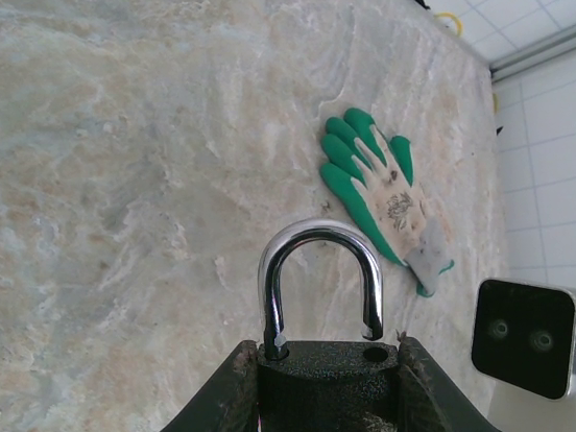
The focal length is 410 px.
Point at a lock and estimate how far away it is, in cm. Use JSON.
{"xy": [327, 393], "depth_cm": 8.5}
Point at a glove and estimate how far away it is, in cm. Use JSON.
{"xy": [368, 172], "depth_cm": 39.4}
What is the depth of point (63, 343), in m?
0.23
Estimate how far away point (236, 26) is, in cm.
34.8
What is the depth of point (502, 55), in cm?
73.7
